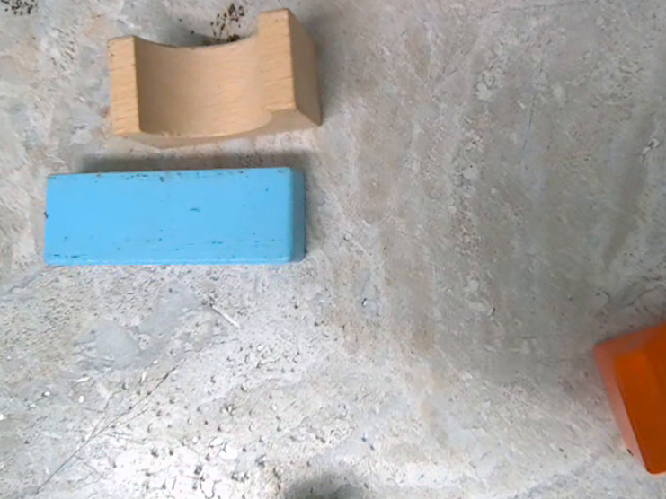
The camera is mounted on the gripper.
The depth of point x=119, y=294 is 21.8 centimetres.
Point x=14, y=161 appears at a camera distance of 22.8 centimetres.
The estimated depth of point x=415, y=374 from the camera is 19.7 centimetres.
Point x=645, y=170 is at a depth of 18.4 centimetres.
